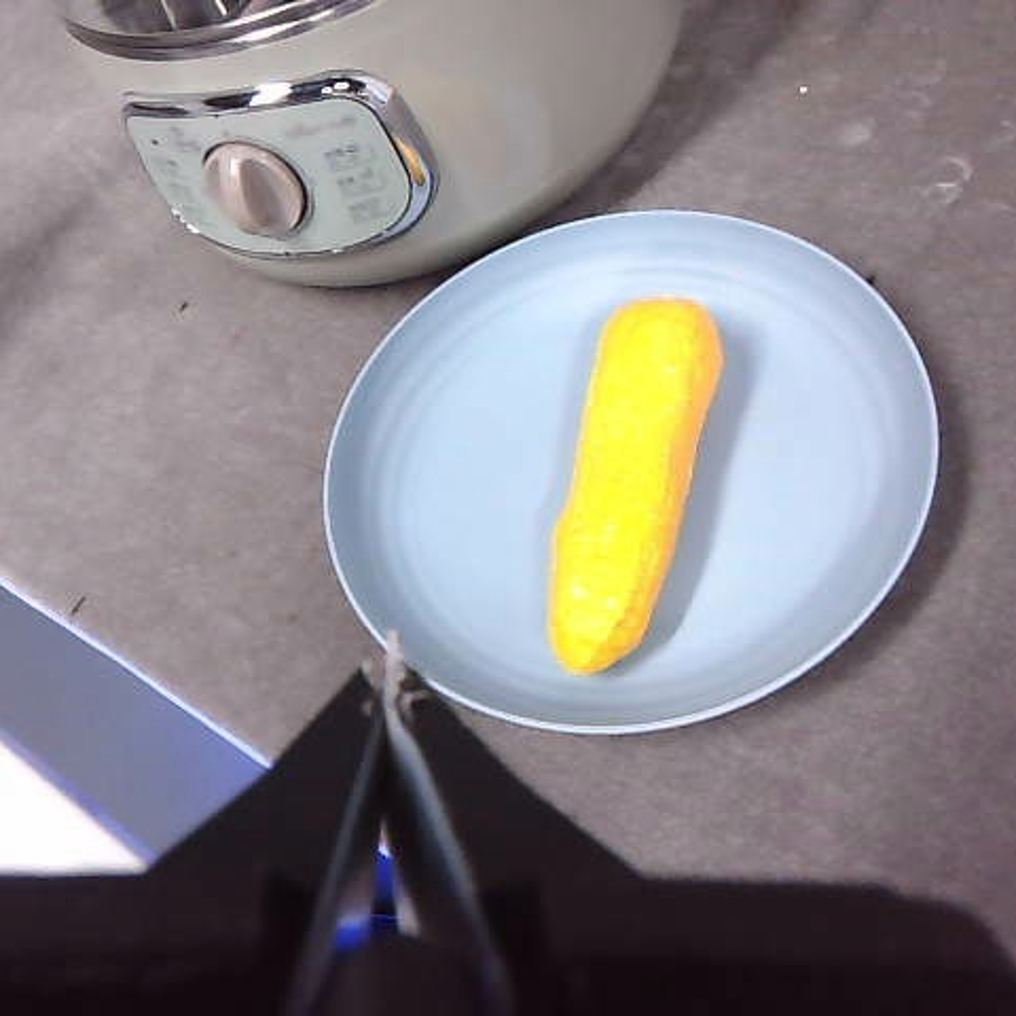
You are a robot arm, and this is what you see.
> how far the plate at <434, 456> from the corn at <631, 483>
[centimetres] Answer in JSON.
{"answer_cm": 9.0}
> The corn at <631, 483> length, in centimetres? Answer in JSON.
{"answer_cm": 12.8}
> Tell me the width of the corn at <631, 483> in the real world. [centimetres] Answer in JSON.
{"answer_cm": 3.7}
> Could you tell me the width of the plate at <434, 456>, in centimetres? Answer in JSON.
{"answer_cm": 19.9}
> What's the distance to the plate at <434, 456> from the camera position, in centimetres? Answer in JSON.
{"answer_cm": 36.5}
